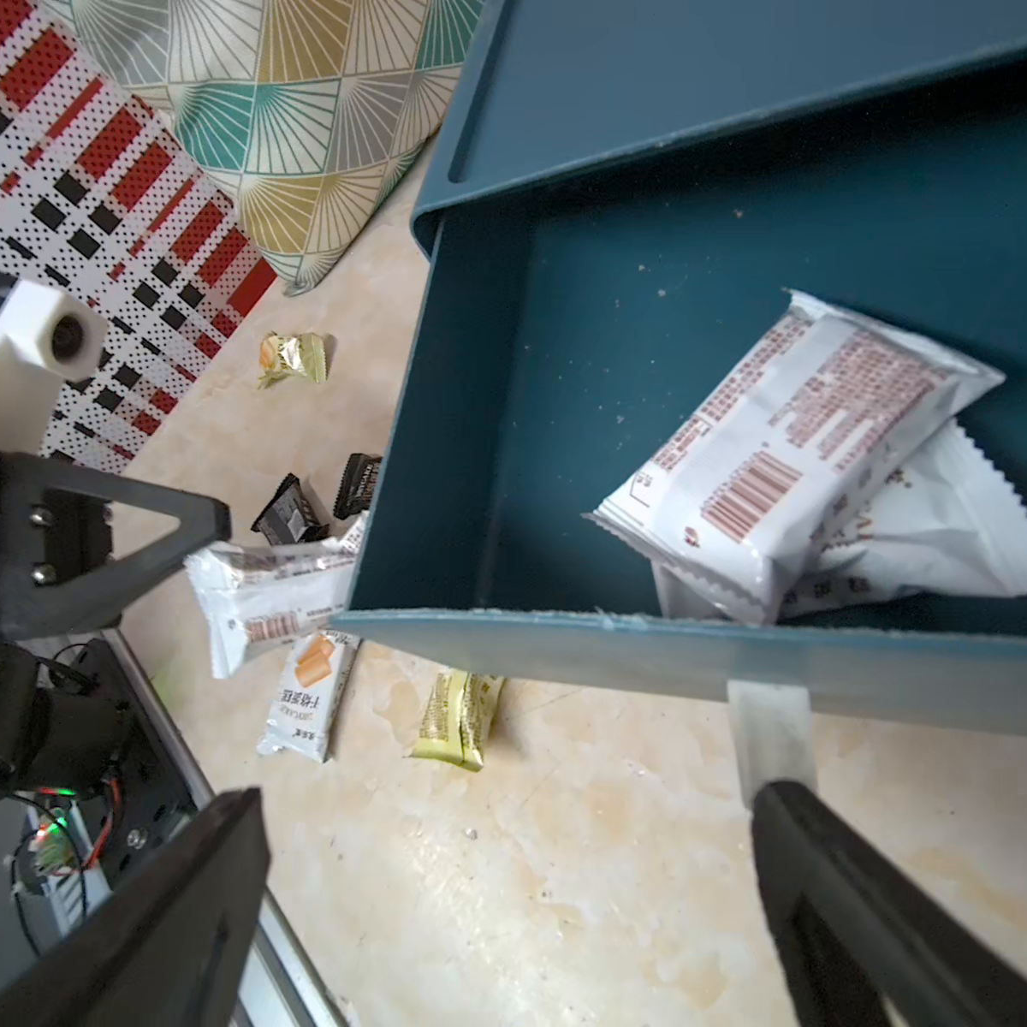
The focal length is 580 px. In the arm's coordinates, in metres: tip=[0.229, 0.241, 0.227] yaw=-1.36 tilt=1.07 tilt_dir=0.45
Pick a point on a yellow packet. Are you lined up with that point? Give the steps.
Yellow packet: at (460, 711)
Going straight down, the gripper lands at: (690, 869)
Gap right in the picture ≈ -0.105 m
Gap up in the picture ≈ 0.068 m
Picture right, in the arm's axes = (cos(yaw), sin(yaw)) = (cos(-1.36), sin(-1.36)) = (0.209, -0.978)
Picture up, in the arm's axes = (-sin(yaw), cos(yaw)) = (0.978, 0.209)
Move = gap right · picture right + gap up · picture up = -0.105 · (0.209, -0.978) + 0.068 · (0.978, 0.209) = (0.045, 0.117) m
Target = tip + move = (0.229, 0.241) + (0.045, 0.117) = (0.274, 0.358) m
Length of the move = √(0.045² + 0.117²) = 0.125 m
Lined up (within 0.02 m)? 0.125 ≥ 0.02, so no
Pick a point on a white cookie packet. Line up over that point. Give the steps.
White cookie packet: at (945, 532)
Going straight down, the gripper lands at: (690, 869)
Gap right in the picture ≈ 0.088 m
Gap up in the picture ≈ 0.058 m
Picture right, in the arm's axes = (cos(yaw), sin(yaw)) = (cos(-1.36), sin(-1.36)) = (0.209, -0.978)
Picture up, in the arm's axes = (-sin(yaw), cos(yaw)) = (0.978, 0.209)
Move = gap right · picture right + gap up · picture up = 0.088 · (0.209, -0.978) + 0.058 · (0.978, 0.209) = (0.075, -0.074) m
Target = tip + move = (0.229, 0.241) + (0.075, -0.074) = (0.304, 0.167) m
Length of the move = √(0.075² + (-0.074)²) = 0.105 m
Already lined up (within 0.02 m)? 0.105 ≥ 0.02, so no
